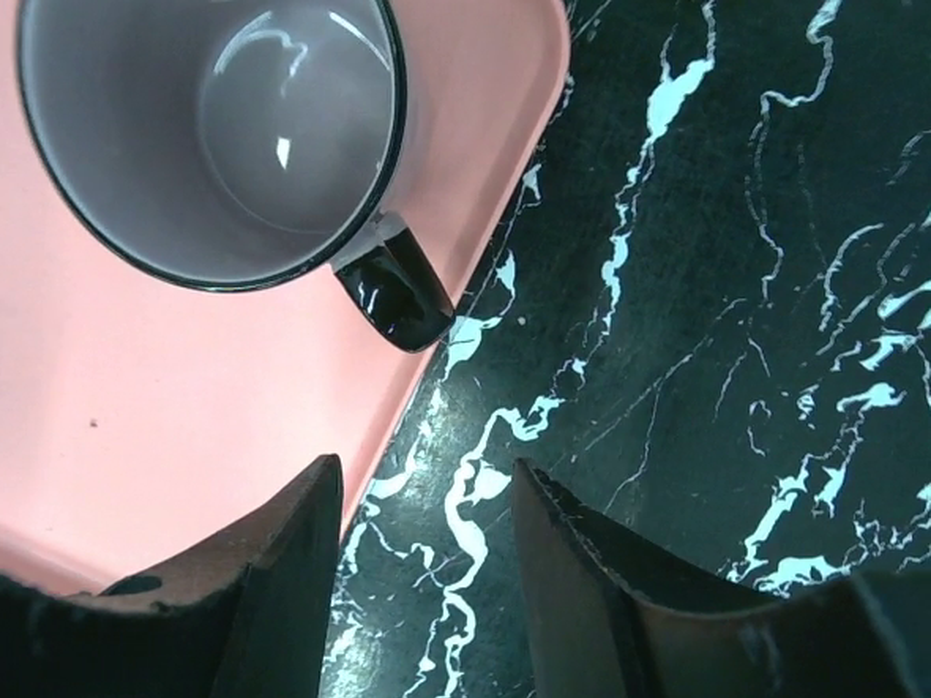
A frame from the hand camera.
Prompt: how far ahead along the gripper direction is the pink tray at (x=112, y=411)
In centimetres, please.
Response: 8 cm.

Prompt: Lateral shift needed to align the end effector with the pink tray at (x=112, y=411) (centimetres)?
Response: Left by 13 cm.

